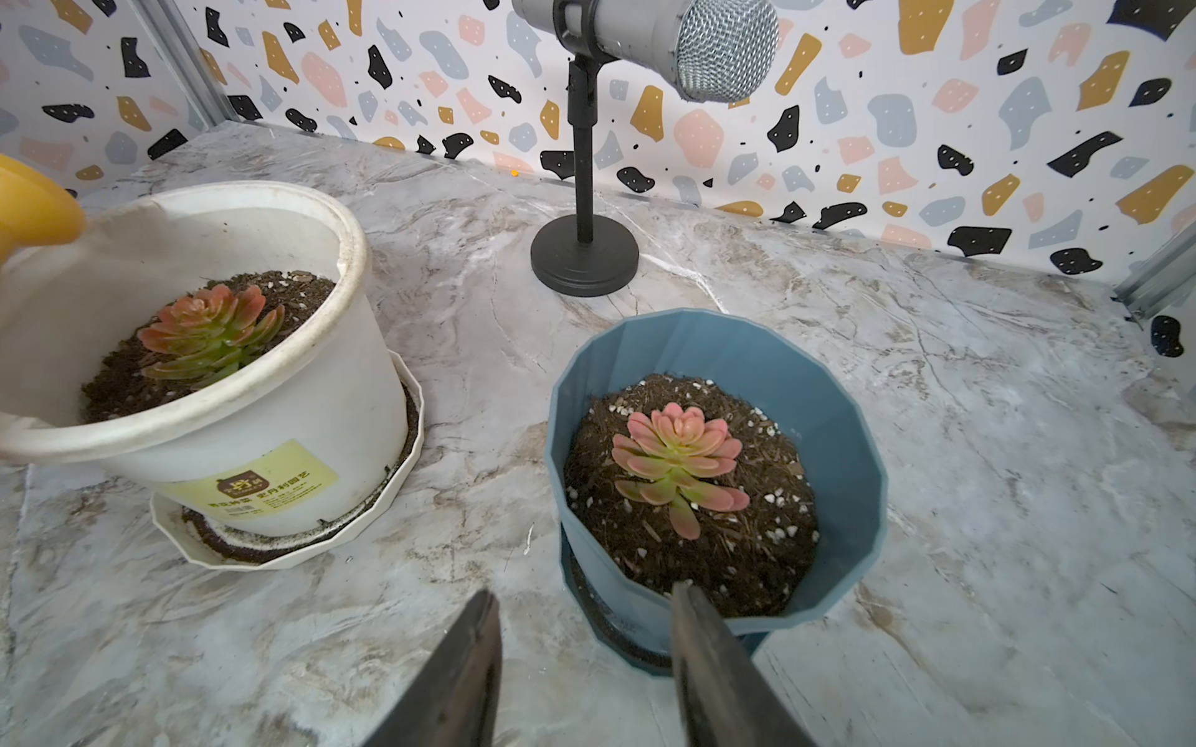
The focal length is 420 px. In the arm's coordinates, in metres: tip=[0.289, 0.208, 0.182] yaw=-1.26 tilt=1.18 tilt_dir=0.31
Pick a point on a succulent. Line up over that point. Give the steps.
Succulent: at (676, 463)
Where the gripper would land: (589, 695)
Gap right in the image ~ 0.040 m
Gap up in the image ~ 0.074 m
Image right, in the arm's axes = (cos(yaw), sin(yaw)) = (cos(-1.26), sin(-1.26)) = (0.306, -0.952)
Image up, in the arm's axes = (-sin(yaw), cos(yaw)) = (0.952, 0.306)
Move = gap right * image right + gap up * image up = 0.040 * (0.306, -0.952) + 0.074 * (0.952, 0.306) = (0.083, -0.015) m
New position = tip + move = (0.289, 0.208) + (0.083, -0.015) = (0.372, 0.193) m
Length of the move = sqrt(0.083**2 + (-0.015)**2) = 0.084 m
Lined up before the move (within 0.02 m)? 0.084 >= 0.02, so no
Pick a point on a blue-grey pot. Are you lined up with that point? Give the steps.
Blue-grey pot: at (841, 453)
Where the gripper would land: (589, 695)
Gap right in the image ~ 0.112 m
Gap up in the image ~ 0.074 m
Image right, in the arm's axes = (cos(yaw), sin(yaw)) = (cos(-1.26), sin(-1.26)) = (0.306, -0.952)
Image up, in the arm's axes = (-sin(yaw), cos(yaw)) = (0.952, 0.306)
Move = gap right * image right + gap up * image up = 0.112 * (0.306, -0.952) + 0.074 * (0.952, 0.306) = (0.105, -0.084) m
New position = tip + move = (0.289, 0.208) + (0.105, -0.084) = (0.394, 0.124) m
Length of the move = sqrt(0.105**2 + (-0.084)**2) = 0.134 m
Lined up (within 0.02 m)? 0.134 >= 0.02, so no
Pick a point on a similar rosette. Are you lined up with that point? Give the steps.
Similar rosette: at (208, 329)
Where the gripper would land: (589, 695)
Gap right in the image ~ -0.197 m
Gap up in the image ~ 0.129 m
Image right, in the arm's axes = (cos(yaw), sin(yaw)) = (cos(-1.26), sin(-1.26)) = (0.306, -0.952)
Image up, in the arm's axes = (-sin(yaw), cos(yaw)) = (0.952, 0.306)
Move = gap right * image right + gap up * image up = -0.197 * (0.306, -0.952) + 0.129 * (0.952, 0.306) = (0.063, 0.227) m
New position = tip + move = (0.289, 0.208) + (0.063, 0.227) = (0.352, 0.435) m
Length of the move = sqrt(0.063**2 + 0.227**2) = 0.236 m
Lined up (within 0.02 m)? 0.236 >= 0.02, so no
